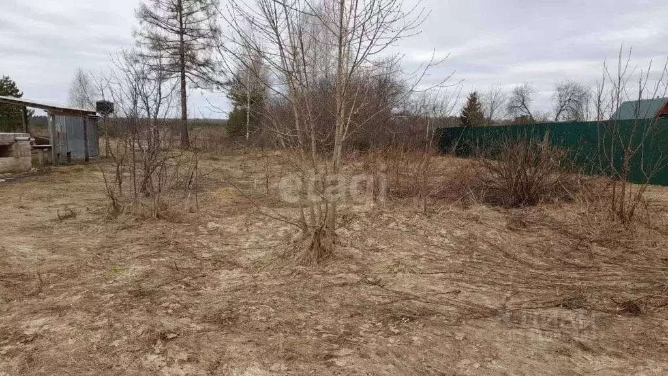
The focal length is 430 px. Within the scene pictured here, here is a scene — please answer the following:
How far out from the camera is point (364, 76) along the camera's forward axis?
502 centimetres

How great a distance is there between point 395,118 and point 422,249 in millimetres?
8448

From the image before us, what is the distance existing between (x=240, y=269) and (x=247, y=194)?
5.00 metres

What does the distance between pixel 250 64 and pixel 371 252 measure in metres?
2.55

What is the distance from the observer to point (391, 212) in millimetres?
6562

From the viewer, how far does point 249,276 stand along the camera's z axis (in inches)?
170

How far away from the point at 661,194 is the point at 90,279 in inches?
410

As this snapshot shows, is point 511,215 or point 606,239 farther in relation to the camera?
point 511,215

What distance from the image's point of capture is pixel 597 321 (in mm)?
3201

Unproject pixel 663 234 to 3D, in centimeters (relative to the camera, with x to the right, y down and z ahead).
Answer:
(436, 61, 569)

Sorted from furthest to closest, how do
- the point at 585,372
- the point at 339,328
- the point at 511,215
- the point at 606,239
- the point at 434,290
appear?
1. the point at 511,215
2. the point at 606,239
3. the point at 434,290
4. the point at 339,328
5. the point at 585,372

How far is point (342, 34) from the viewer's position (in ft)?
14.6

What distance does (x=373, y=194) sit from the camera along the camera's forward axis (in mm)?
8180

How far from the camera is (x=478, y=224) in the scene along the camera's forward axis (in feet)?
19.9

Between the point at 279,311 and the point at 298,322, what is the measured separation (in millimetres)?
284

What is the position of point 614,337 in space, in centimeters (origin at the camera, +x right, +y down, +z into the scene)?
(193, 102, 295)

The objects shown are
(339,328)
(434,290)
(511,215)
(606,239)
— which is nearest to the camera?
(339,328)

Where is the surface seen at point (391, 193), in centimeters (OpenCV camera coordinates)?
(110, 11, 831)

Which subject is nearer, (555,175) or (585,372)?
(585,372)

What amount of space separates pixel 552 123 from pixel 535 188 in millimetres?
6698

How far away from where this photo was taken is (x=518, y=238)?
570cm

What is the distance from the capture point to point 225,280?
4.23m

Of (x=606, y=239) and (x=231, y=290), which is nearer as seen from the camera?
(x=231, y=290)
